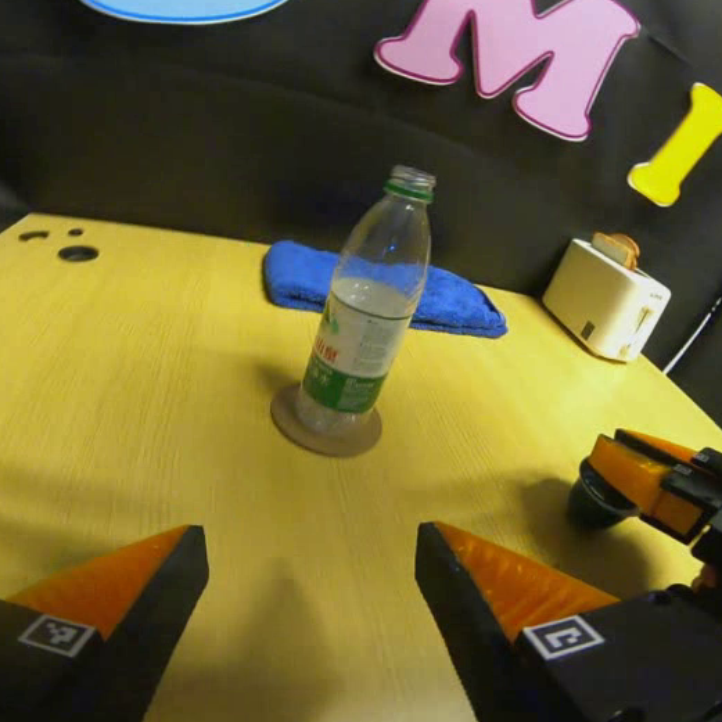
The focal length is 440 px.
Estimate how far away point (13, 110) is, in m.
0.399
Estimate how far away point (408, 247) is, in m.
0.270
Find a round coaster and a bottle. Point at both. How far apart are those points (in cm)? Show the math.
Round coaster: pixel (355, 439), depth: about 36.6 cm
Bottle: pixel (374, 287), depth: about 28.2 cm
Gap in the image plane: about 13.8 cm
Depth gap = 36.6 - 28.2 = 8.4 cm
Total distance = sqrt(gap in the image plane^2 + depth gap^2) = sqrt(13.8^2 + 8.4^2) = 16.2 cm
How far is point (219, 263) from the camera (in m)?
0.574
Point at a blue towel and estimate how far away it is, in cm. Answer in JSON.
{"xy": [455, 308], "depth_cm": 57.9}
